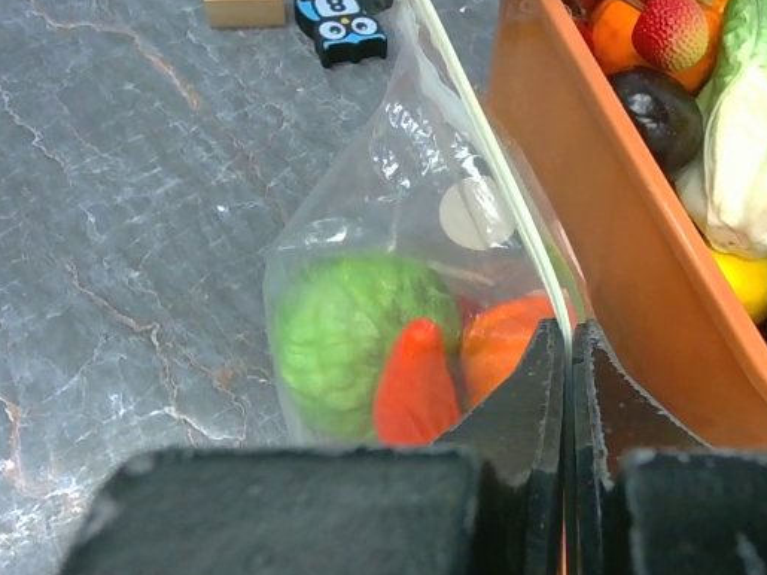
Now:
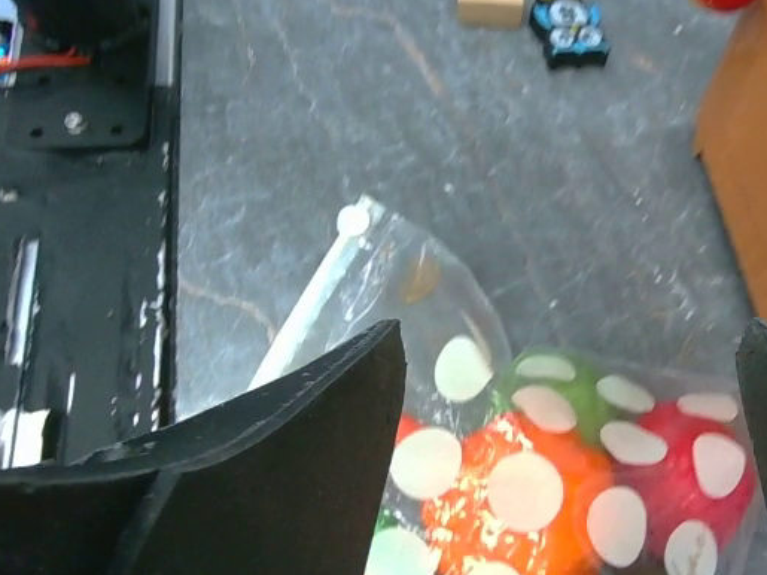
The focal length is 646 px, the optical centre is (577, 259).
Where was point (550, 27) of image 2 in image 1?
[318, 20]
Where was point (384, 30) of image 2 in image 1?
[121, 42]
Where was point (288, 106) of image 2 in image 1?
[2, 142]
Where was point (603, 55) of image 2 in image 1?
[383, 44]
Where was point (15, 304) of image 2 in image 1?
out of view
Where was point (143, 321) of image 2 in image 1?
out of view
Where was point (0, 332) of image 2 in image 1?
out of view
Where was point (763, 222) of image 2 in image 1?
[557, 193]
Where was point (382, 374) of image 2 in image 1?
on the gripper
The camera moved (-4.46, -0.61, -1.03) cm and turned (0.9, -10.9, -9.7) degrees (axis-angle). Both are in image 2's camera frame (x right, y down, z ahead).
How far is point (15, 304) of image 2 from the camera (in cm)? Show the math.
Match in image 1: out of view, so can't triangulate
Depth ≈ 33.4 cm
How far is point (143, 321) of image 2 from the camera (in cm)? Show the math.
Match in image 1: out of view, so can't triangulate
Depth ≈ 34.7 cm
